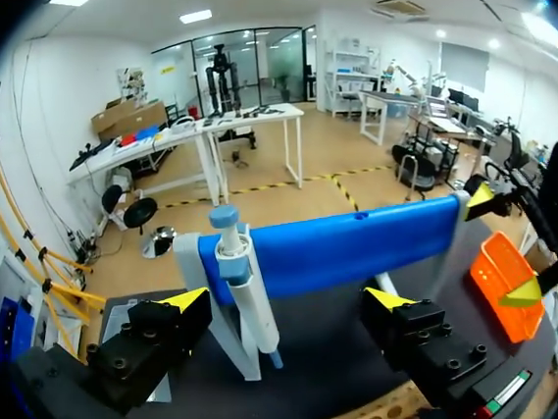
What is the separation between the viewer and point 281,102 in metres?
5.202

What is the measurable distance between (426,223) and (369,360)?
26.7 cm

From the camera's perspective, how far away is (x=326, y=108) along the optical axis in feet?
14.113

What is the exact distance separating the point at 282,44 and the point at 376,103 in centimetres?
295.8

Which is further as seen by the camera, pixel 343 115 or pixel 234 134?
pixel 343 115

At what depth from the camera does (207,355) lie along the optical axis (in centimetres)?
29.4

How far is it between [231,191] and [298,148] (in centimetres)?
81.3

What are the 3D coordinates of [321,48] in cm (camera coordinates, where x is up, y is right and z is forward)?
(348.3, 87.5, 343.6)

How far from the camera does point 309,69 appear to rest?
469.4cm

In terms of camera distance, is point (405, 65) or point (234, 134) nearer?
point (234, 134)

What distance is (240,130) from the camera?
9.344 ft

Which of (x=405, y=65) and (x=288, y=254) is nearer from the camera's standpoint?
(x=288, y=254)

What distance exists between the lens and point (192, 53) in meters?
3.769

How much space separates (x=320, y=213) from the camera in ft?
5.656

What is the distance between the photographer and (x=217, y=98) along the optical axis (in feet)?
8.351

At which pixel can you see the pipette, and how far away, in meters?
(242, 282), 0.123 meters

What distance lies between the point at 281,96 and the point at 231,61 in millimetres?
1696

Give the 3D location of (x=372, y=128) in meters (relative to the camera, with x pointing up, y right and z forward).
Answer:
(1.531, 1.723, 3.398)
